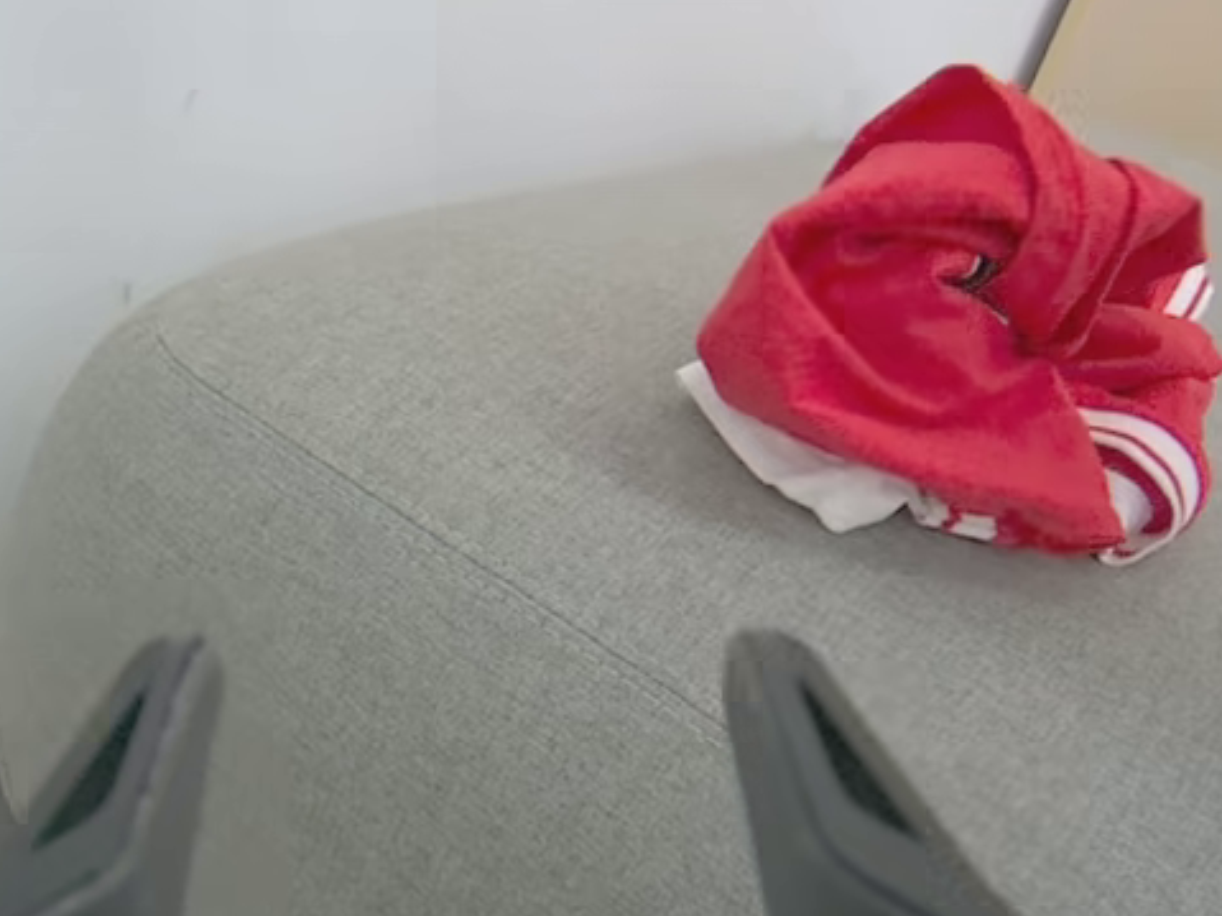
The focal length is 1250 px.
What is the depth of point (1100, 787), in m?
0.306
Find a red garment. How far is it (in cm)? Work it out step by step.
Pixel: (952, 330)
Edges: (918, 483), (1086, 150)
Apparent size = sqrt((1086 - 918)^2 + (483 - 150)^2) = 373 px
Real size ≈ 10.7 cm
Depth = focal length * real size / apparent size = 1250 * 10.7 / 373 = 35.9 cm
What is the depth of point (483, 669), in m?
0.350
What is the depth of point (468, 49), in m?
0.697
